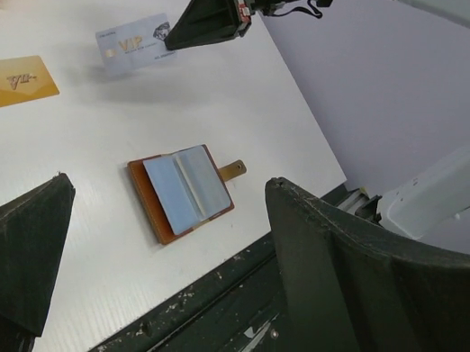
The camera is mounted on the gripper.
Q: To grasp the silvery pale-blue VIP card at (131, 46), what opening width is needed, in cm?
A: I'd say 5.0 cm.
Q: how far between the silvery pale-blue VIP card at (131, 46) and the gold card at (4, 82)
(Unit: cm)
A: About 14.0 cm apart.
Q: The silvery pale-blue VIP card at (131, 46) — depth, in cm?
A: Close to 39.9 cm.
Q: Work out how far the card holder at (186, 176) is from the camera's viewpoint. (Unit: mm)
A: Approximately 465 mm.
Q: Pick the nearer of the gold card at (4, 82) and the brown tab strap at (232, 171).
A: The gold card is closer.
